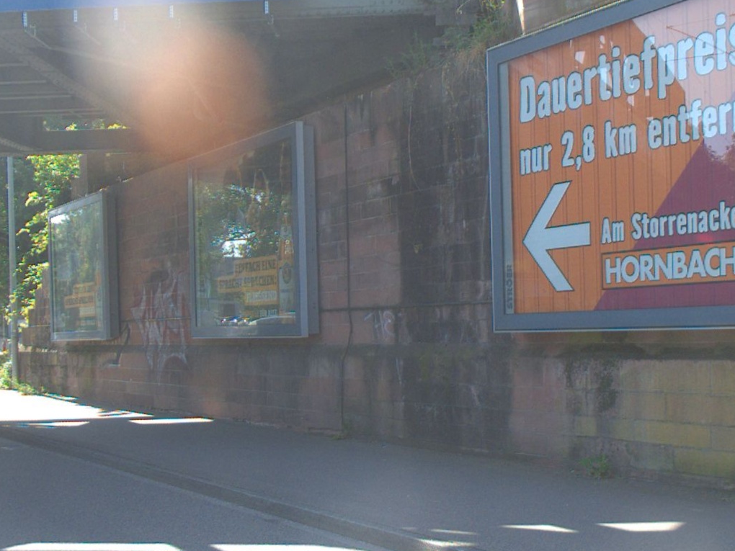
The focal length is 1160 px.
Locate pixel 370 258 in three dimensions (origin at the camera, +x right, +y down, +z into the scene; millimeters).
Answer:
(37, -211, 14913)

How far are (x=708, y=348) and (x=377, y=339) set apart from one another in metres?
5.61

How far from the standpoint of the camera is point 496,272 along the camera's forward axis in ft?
40.8

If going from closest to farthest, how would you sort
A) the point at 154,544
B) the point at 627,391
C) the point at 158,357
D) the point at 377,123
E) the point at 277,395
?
the point at 154,544 < the point at 627,391 < the point at 377,123 < the point at 277,395 < the point at 158,357

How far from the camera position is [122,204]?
2307cm

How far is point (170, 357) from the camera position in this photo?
20866mm

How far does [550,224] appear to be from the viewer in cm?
1143

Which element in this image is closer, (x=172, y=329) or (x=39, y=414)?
(x=172, y=329)

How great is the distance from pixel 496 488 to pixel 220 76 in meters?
9.63

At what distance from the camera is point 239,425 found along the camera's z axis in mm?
18259

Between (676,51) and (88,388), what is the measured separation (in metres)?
17.8

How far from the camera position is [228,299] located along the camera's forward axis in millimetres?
18088

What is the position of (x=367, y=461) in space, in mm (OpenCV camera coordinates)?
(-6, 2072, 13513)

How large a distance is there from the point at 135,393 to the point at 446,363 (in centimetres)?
1060

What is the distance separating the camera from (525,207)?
11.7 m

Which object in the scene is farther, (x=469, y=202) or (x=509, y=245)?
(x=469, y=202)

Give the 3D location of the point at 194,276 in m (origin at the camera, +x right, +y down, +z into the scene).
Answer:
(-2.93, 0.01, 19.74)

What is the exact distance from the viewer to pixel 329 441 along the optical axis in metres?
15.7

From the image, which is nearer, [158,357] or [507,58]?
[507,58]

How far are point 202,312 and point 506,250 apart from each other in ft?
26.6

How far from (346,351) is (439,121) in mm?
3493

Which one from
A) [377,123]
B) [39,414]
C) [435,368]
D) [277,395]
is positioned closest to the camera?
[435,368]

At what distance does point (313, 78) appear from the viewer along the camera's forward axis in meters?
18.4
